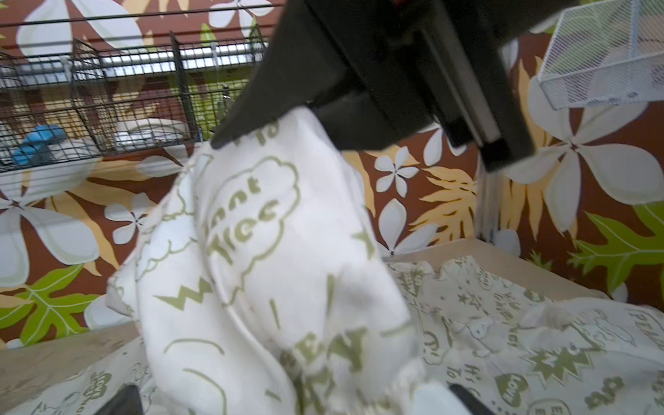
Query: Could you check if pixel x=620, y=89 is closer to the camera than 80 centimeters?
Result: yep
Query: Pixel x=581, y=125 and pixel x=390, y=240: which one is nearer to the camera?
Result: pixel x=581, y=125
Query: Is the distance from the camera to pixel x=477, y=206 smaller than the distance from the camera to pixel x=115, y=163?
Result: nope
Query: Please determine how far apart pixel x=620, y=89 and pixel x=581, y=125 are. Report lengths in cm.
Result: approximately 7.7 centimeters
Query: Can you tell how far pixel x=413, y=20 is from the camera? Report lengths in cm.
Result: approximately 7.3 centimeters
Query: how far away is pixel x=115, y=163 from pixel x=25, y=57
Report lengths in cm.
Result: approximately 16.5 centimeters
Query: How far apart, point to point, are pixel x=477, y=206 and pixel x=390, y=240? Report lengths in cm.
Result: approximately 21.8 centimeters
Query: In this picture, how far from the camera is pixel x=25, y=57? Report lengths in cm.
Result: approximately 38.5 centimeters
